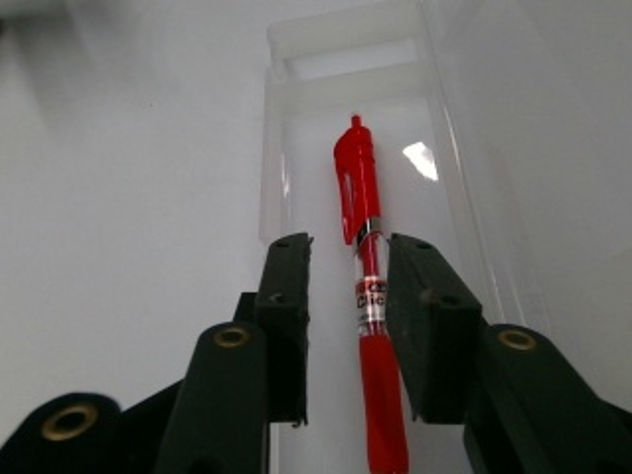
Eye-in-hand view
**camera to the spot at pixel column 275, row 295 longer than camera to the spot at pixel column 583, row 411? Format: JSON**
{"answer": true}

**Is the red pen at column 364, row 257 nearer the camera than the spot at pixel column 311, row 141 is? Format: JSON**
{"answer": true}

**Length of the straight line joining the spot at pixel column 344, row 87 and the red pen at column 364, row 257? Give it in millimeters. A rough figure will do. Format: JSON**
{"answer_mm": 97}

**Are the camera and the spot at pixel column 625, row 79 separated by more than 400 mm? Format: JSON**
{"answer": false}

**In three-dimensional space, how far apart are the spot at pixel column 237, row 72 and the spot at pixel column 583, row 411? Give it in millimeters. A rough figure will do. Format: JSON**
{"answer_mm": 214}

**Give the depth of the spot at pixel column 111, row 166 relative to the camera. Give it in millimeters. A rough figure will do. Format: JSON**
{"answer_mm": 208}

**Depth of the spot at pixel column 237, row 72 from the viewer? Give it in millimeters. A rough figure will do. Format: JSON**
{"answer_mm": 223}

